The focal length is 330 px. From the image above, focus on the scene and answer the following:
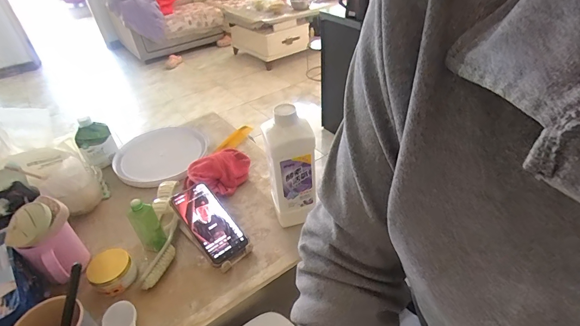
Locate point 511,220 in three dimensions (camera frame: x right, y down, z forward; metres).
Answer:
(0.123, 0.032, 0.184)

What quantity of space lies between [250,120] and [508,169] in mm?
2402

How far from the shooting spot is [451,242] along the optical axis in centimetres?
20.2

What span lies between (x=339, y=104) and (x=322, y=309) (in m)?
2.029

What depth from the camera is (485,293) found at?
0.630 feet

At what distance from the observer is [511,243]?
185mm

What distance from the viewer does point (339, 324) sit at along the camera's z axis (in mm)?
283

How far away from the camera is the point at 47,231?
0.499 m

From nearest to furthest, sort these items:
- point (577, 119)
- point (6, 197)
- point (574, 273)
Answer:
point (577, 119), point (574, 273), point (6, 197)

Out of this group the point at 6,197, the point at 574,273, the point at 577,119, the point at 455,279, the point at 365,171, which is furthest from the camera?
the point at 6,197

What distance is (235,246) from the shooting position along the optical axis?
588 millimetres

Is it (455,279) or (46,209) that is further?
(46,209)

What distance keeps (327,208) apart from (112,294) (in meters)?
0.449

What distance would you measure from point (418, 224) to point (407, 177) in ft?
0.104

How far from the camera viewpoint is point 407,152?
200mm

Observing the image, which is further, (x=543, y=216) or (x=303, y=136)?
(x=303, y=136)

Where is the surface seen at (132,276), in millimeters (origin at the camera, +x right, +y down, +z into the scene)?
(-274, 198, 576)

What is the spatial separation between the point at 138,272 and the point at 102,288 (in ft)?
0.204

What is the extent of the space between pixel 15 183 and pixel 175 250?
355 millimetres

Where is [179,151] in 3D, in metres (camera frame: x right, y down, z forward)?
(-0.298, -0.031, 0.891)

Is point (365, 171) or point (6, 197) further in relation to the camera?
point (6, 197)

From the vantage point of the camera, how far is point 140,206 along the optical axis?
1.842 ft

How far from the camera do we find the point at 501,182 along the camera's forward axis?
0.607ft
